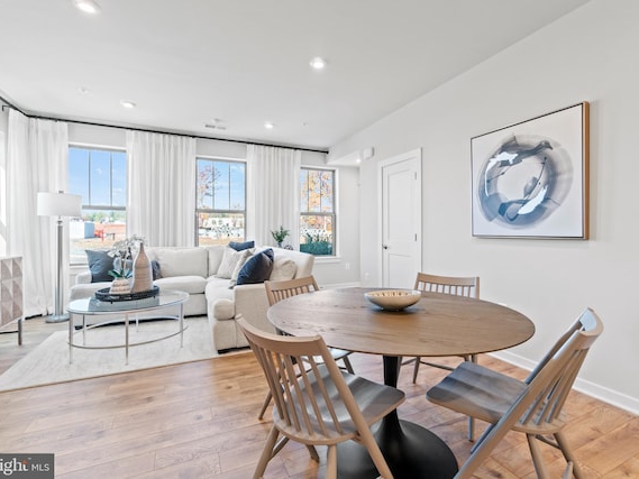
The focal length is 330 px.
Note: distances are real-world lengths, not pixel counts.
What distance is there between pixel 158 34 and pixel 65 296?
367cm

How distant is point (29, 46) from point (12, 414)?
277cm

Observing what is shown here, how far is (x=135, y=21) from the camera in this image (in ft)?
8.03

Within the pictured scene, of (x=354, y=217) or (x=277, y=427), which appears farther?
(x=354, y=217)

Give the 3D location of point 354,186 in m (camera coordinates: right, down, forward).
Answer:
(0.70, -1.04, 6.54)

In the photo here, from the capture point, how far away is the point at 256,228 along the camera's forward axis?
5.66 metres

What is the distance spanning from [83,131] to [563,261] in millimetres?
5823

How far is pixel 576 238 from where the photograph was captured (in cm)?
219

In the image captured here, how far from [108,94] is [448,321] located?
422cm

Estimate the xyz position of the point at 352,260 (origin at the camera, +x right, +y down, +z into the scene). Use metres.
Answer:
(0.65, 0.42, 6.46)

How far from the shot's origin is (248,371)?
2.64m

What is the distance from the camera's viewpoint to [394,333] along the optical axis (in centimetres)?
121

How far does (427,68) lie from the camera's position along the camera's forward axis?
3033mm

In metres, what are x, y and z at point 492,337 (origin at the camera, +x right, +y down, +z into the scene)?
(0.62, 0.35, 1.16)

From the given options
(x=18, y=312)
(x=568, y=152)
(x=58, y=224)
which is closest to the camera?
(x=568, y=152)

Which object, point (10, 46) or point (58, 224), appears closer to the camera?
point (10, 46)

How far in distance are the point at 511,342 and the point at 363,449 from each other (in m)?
0.97

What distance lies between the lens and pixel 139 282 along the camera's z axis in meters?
3.14

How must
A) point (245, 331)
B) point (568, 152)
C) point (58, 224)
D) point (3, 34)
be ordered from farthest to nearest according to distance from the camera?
1. point (58, 224)
2. point (3, 34)
3. point (568, 152)
4. point (245, 331)

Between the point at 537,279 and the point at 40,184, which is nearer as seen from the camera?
the point at 537,279

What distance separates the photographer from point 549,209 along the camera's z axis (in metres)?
2.34

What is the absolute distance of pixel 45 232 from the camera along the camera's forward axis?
14.9ft

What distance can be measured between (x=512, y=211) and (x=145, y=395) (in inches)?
119
